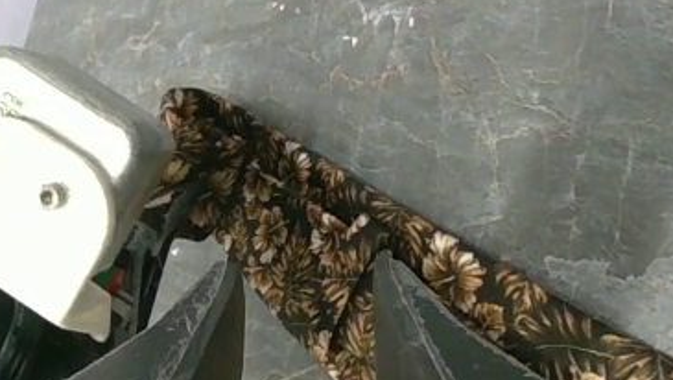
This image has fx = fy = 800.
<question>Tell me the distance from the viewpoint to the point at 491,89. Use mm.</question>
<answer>Roughly 250 mm</answer>
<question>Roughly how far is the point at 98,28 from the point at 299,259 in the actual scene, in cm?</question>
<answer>Roughly 31.6 cm</answer>
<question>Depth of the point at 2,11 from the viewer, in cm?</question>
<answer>Roughly 71.5 cm</answer>
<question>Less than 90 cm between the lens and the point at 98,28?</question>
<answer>Yes</answer>
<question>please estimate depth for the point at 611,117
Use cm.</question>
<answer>Roughly 21.5 cm</answer>
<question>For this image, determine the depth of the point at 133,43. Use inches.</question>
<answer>Roughly 19.1 in</answer>
